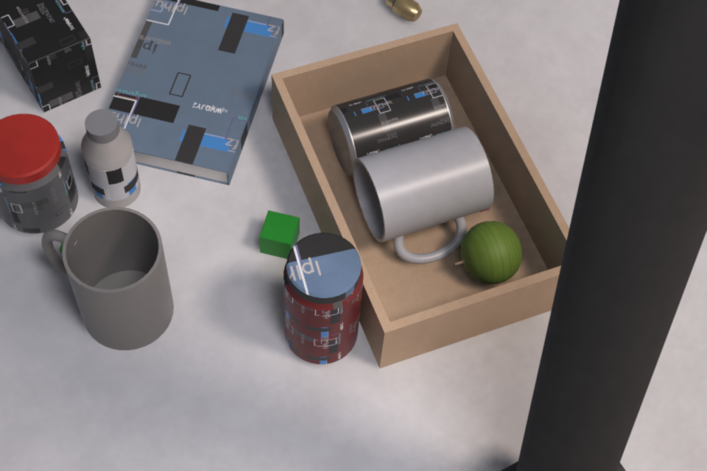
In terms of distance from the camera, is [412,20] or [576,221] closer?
[576,221]

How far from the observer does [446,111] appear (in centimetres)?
118.6

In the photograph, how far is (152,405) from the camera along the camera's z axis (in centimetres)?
109.5

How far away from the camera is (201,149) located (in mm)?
1210

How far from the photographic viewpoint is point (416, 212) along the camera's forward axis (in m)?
1.118

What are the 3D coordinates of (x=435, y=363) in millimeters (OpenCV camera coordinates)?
(76, 118, 1127)

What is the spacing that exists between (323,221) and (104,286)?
8.50 inches

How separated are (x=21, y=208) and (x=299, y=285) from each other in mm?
299

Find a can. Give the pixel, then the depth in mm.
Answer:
[388, 120], 1174 mm

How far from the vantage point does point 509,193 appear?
121.8cm

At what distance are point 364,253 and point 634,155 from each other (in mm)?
626

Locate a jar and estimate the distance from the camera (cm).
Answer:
(322, 297), 100.8 cm

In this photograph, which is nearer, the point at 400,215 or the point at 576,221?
the point at 576,221

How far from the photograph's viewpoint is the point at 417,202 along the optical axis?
3.655ft

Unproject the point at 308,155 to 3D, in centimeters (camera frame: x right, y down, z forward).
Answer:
(-4.3, -7.5, 114.9)

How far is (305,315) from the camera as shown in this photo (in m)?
1.036

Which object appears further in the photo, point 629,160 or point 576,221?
point 576,221

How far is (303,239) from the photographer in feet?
3.390

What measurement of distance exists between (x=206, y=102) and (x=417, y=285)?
290 mm
